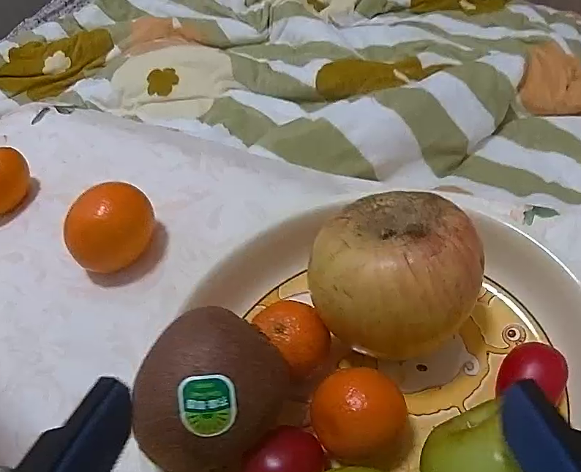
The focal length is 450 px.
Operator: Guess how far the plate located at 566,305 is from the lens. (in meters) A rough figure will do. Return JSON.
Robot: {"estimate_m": 0.17}
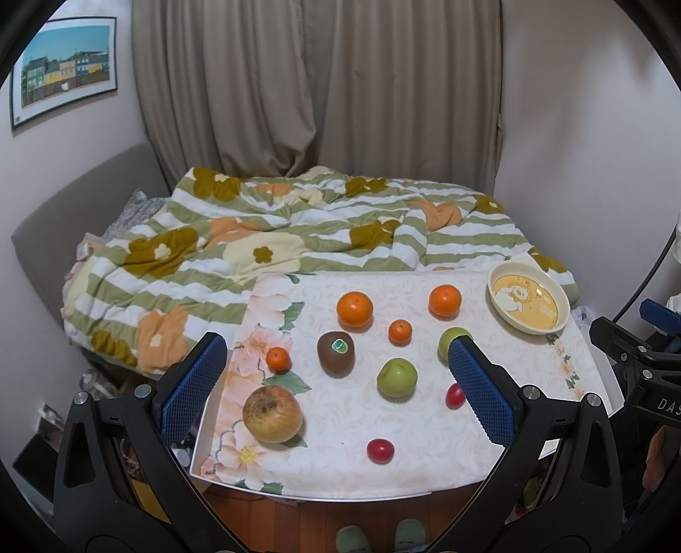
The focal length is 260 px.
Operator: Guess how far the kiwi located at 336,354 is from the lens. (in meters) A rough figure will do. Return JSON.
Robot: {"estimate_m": 0.34}
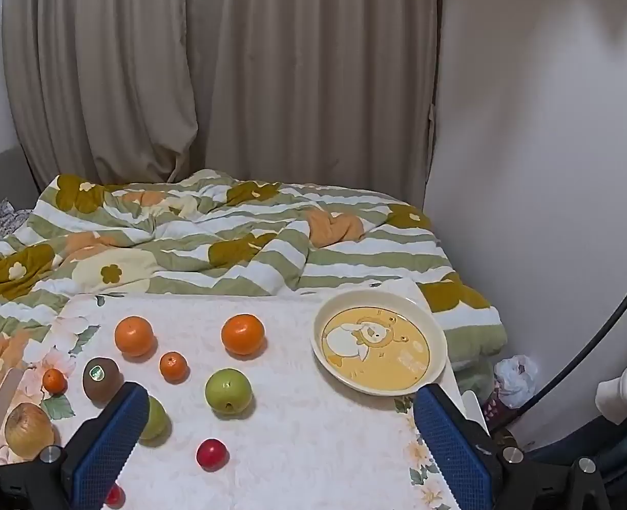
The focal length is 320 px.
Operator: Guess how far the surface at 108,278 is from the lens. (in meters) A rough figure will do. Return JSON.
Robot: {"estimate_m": 0.76}
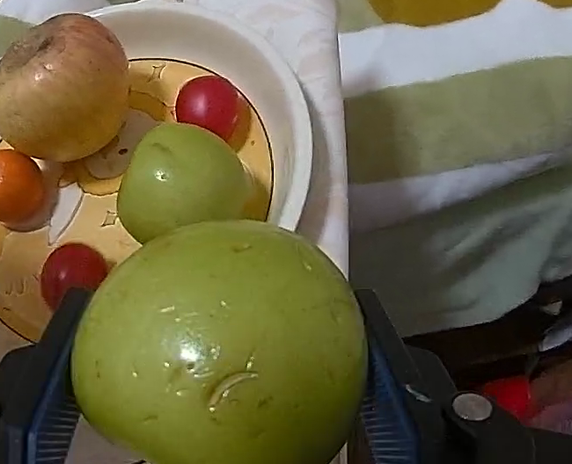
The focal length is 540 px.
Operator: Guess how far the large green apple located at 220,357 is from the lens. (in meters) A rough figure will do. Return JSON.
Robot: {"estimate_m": 0.08}
